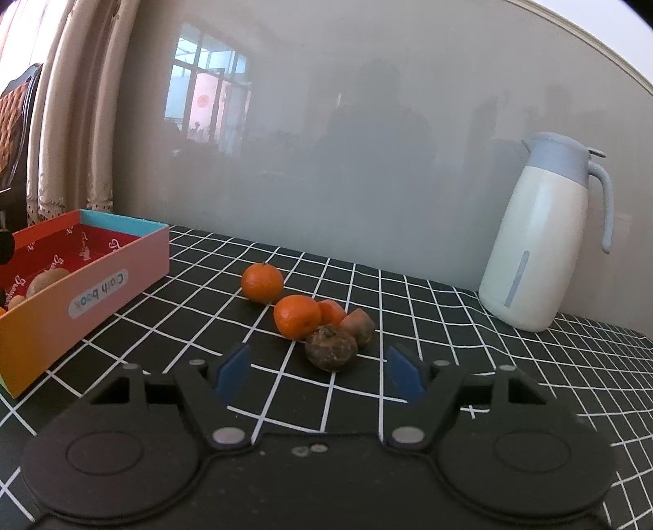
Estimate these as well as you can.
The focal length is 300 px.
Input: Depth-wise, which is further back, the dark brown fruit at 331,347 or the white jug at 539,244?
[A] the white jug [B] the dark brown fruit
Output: [A] the white jug
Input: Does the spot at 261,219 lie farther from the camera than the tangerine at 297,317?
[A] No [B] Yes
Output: [B] Yes
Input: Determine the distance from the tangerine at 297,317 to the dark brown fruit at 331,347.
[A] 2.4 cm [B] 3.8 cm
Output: [B] 3.8 cm
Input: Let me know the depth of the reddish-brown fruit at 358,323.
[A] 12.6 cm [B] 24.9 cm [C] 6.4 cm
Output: [B] 24.9 cm
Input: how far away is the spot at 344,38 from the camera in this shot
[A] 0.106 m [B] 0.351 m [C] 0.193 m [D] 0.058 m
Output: [B] 0.351 m
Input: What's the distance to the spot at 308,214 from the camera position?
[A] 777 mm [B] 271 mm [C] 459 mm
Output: [C] 459 mm
